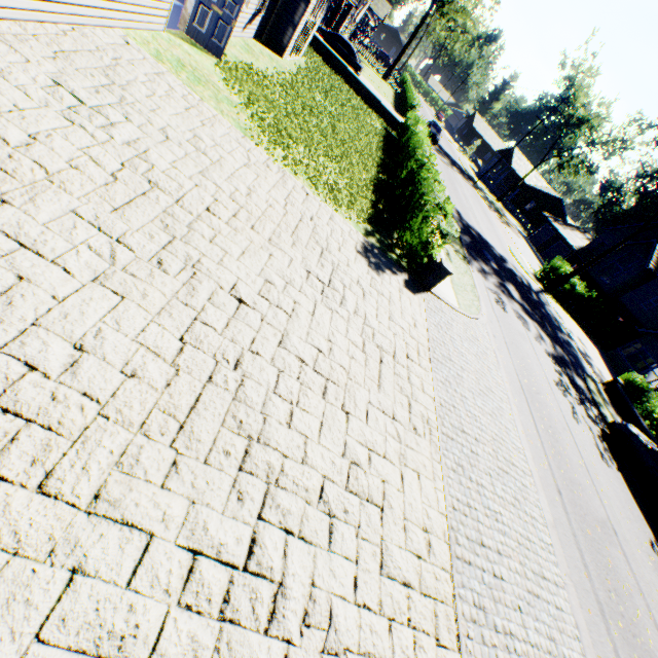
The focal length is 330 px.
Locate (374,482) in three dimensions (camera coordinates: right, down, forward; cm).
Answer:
(66, 222, 475)

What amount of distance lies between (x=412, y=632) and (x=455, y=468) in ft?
9.32

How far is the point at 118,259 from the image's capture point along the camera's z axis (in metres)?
4.18

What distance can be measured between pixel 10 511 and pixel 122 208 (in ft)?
12.6

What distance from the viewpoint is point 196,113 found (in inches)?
297

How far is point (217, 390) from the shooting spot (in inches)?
158

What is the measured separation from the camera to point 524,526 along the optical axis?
6375 millimetres

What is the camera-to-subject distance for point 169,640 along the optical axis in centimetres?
258

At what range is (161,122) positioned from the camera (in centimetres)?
647

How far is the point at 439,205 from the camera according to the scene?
10961mm

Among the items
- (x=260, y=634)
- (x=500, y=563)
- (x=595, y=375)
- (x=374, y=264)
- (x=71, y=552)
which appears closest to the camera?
(x=71, y=552)

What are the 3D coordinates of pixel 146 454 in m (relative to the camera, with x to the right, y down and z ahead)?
(-1.76, 1.22, 3.18)

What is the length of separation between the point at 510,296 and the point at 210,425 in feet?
60.2

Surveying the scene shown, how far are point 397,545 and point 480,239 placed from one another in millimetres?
22304

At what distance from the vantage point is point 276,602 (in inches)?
125

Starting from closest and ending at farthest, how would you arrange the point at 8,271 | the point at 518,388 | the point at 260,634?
the point at 260,634, the point at 8,271, the point at 518,388

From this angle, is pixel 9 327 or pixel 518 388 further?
pixel 518 388

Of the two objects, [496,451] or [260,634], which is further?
[496,451]

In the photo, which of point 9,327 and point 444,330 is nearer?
point 9,327

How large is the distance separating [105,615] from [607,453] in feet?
54.0

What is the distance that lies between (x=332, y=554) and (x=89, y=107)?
7.58m

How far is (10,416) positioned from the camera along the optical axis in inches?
107

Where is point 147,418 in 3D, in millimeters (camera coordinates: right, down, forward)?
(-1853, 919, 3359)
